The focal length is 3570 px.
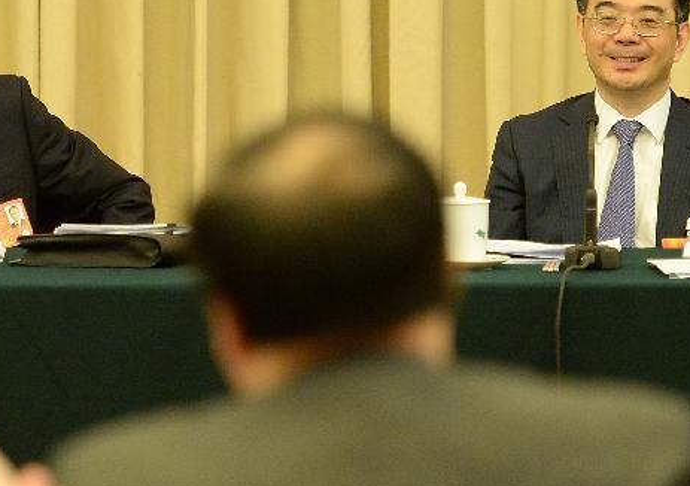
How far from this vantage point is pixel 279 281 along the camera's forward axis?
6.51 feet

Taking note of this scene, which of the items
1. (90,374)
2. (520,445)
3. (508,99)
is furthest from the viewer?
(508,99)

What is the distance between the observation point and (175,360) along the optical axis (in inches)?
206

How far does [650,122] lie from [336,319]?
5.97m

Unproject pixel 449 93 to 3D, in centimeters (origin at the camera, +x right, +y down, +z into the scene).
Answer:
(31, -44, 1052)

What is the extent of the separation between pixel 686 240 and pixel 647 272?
106 centimetres

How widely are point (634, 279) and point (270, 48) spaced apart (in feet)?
16.7

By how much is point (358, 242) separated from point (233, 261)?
0.08 metres

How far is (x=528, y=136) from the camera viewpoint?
26.0 ft

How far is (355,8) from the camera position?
10.3 metres

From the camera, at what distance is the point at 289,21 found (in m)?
10.5

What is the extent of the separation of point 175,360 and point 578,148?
2.68 meters

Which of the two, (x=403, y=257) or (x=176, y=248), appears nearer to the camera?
(x=403, y=257)

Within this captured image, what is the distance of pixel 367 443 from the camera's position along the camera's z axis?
1.90 m

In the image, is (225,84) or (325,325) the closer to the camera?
(325,325)

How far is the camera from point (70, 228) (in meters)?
6.14

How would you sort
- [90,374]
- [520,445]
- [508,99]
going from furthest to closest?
[508,99] > [90,374] > [520,445]

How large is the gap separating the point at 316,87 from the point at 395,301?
855 centimetres

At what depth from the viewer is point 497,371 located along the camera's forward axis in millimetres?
2066

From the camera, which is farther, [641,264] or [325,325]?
[641,264]

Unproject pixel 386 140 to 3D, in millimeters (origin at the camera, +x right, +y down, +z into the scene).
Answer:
(24, -58, 2015)

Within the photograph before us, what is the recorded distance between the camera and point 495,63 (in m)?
10.3

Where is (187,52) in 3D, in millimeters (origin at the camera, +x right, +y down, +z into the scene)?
(-463, -557, 10469)
